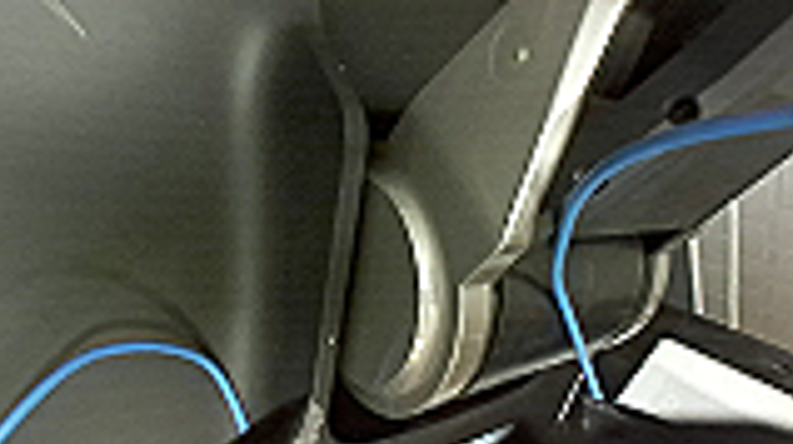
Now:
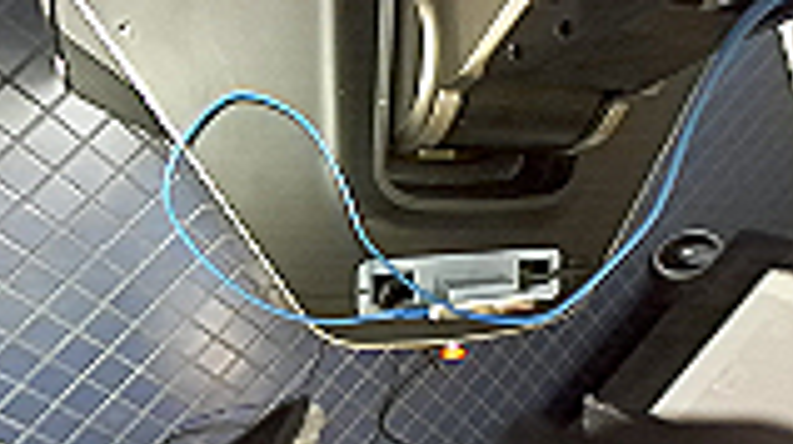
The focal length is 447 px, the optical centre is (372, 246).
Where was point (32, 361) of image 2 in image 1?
out of view
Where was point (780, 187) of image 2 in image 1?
hidden
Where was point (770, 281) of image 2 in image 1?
[661, 352]
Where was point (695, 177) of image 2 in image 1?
hidden
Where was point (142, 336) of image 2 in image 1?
out of view
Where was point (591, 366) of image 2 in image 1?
hidden
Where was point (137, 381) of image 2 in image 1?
out of view
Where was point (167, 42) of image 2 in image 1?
out of view
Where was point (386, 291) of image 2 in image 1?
out of view
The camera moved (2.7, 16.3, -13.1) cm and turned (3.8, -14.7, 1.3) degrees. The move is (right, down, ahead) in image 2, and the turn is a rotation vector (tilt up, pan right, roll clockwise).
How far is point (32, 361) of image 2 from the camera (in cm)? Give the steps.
Same point in image 1: out of view, so can't triangulate
Estimated depth ~ 61.6 cm
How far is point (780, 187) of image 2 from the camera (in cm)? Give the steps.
Same point in image 1: hidden, so can't triangulate
Estimated depth ~ 106.5 cm
